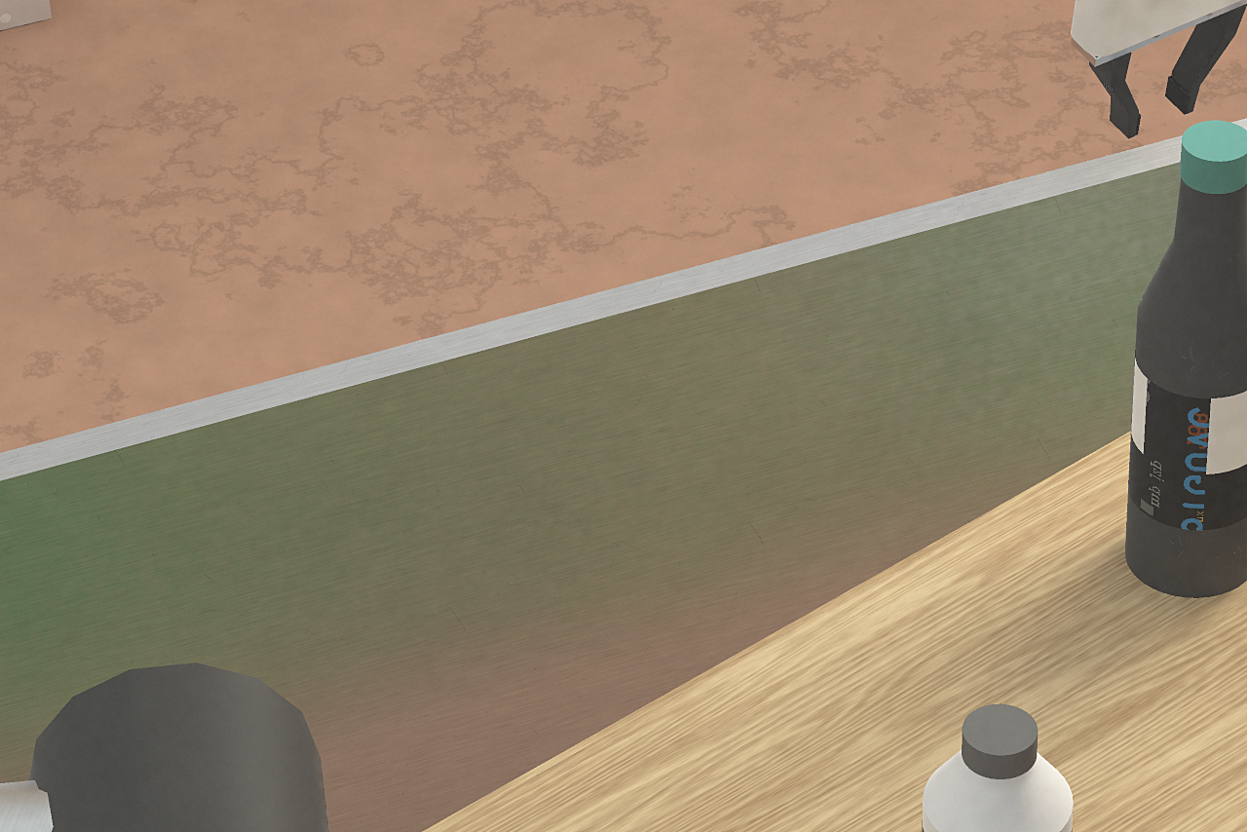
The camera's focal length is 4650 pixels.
How far does the camera sit from the bottle seen at <1194, 383>? No need to be exact.

That's 202 cm.

At what distance from the camera does pixel <187, 660> appear? No need to be exact.

It's 229 cm away.

how far away is pixel <988, 690> from the camera in this shot
No need to be exact.

About 205 cm.

Please determine how far apart the bottle seen at <1194, 383> and pixel <409, 5> are. No need to be exact.

They're about 231 cm apart.

what depth is pixel <409, 5> at
No need to be exact.

The depth is 426 cm.

Which is nearest the camera out of pixel <1148, 267> and pixel <1205, 339>?

Pixel <1205, 339>, I think.

